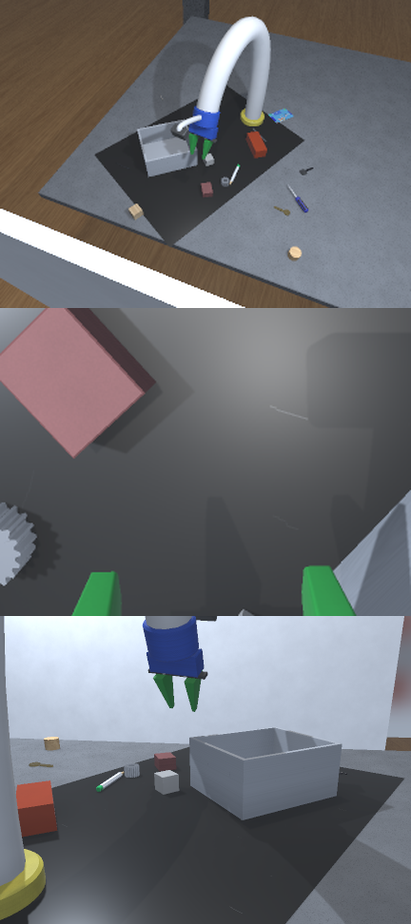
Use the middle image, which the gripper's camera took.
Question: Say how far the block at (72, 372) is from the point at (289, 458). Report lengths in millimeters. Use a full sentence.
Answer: The actual distance between the block at (72, 372) and the point at (289, 458) is close to 76 millimeters.

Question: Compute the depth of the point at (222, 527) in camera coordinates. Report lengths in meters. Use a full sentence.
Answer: From where the picture was taken, the point at (222, 527) is about 0.264 meters away.

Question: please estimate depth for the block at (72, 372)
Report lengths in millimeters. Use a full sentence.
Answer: The range from the camera to the block at (72, 372) is 231 millimeters.

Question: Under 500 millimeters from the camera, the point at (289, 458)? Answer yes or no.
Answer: yes

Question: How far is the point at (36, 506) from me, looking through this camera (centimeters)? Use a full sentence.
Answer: Seen from the camera, the point at (36, 506) lies at a depth of 26.8 centimeters.

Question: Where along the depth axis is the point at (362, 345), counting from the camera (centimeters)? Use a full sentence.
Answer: Seen from the camera, the point at (362, 345) lies at a depth of 24.5 centimeters.

